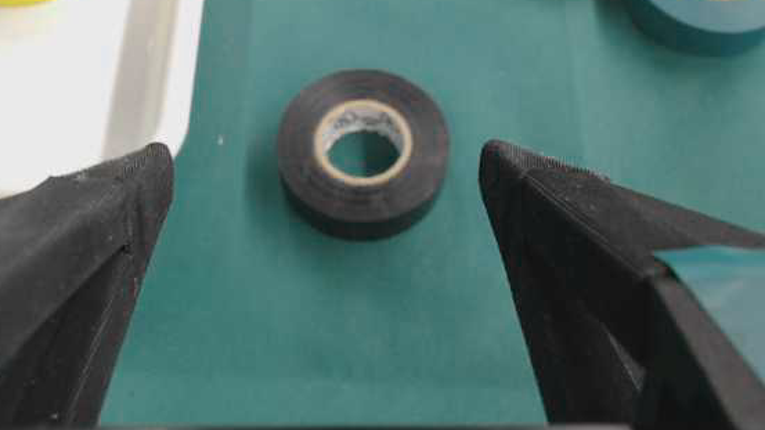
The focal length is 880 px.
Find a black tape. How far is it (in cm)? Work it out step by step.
Position in the image: (379, 209)
Opposite edges: (278, 154), (447, 154)
Size in the image = 447 - 278 = 169 px
Real size: about 6.4 cm
Depth = focal length * real size / size in the image = 880 * 6.4 / 169 = 33.3 cm
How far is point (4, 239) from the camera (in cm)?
10.7
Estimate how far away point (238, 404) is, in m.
0.306
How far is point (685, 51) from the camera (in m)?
0.373
